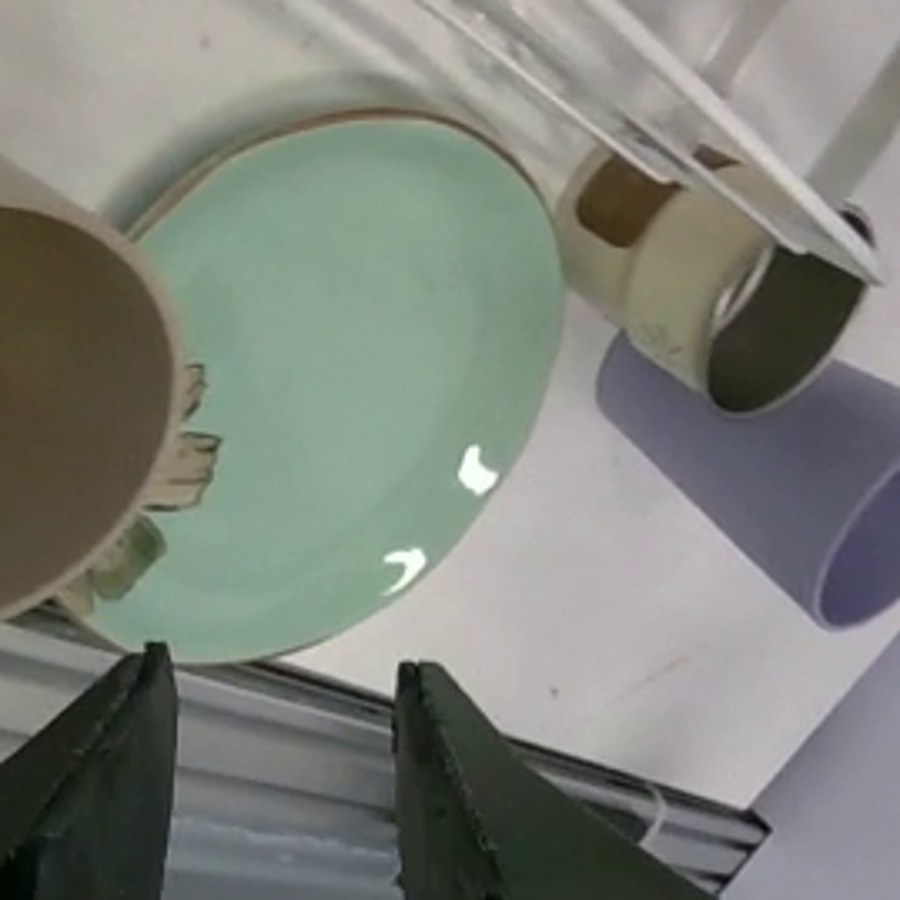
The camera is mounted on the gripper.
Which way should the gripper drift, right or left, to steer clear of the tan cup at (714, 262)?
Answer: left
Would the tan cup get closer to the centre if the camera's view shifted left?
Answer: no
